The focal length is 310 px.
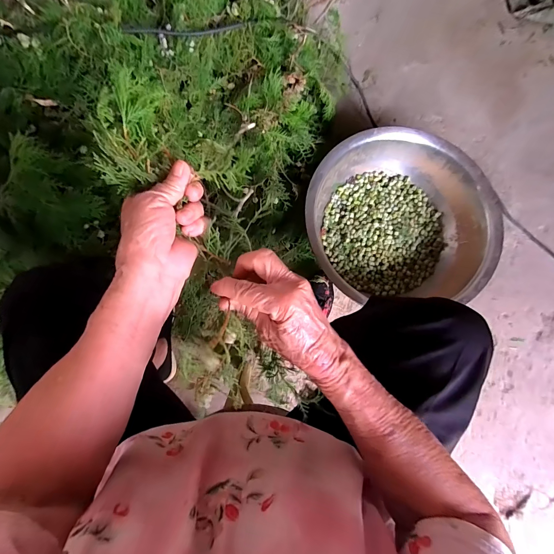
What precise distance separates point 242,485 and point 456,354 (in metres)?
0.28

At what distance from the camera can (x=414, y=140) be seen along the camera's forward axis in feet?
2.45

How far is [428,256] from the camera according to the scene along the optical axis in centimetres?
81.9

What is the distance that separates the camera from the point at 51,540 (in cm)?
20.0

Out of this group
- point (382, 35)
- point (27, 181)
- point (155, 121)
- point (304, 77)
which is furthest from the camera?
point (382, 35)

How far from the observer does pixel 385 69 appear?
3.023ft

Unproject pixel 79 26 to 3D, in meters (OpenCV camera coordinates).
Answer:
(-0.370, -0.470, 0.580)

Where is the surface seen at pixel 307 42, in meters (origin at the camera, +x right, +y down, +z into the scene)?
(0.072, -0.557, 0.734)

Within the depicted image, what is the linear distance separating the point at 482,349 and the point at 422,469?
0.594 feet

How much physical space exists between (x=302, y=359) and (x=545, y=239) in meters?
0.95

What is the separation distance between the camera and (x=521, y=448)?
748mm

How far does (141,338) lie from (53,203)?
0.46 m

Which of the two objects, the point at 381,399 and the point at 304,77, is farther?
the point at 304,77

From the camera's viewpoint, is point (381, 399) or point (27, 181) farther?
point (27, 181)

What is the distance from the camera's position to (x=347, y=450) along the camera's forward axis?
33.8 cm

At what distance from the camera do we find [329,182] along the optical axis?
77.6 centimetres

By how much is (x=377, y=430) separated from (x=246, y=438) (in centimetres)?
14.3

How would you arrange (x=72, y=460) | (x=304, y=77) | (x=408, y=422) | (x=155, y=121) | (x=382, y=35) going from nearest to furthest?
1. (x=72, y=460)
2. (x=408, y=422)
3. (x=155, y=121)
4. (x=304, y=77)
5. (x=382, y=35)

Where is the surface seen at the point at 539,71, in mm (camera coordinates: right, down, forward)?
(804, -630, 945)

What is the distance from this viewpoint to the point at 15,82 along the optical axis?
2.043 feet

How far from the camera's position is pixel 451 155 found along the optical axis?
739 mm

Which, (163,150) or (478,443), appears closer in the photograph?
(163,150)

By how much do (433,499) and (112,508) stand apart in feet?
0.82
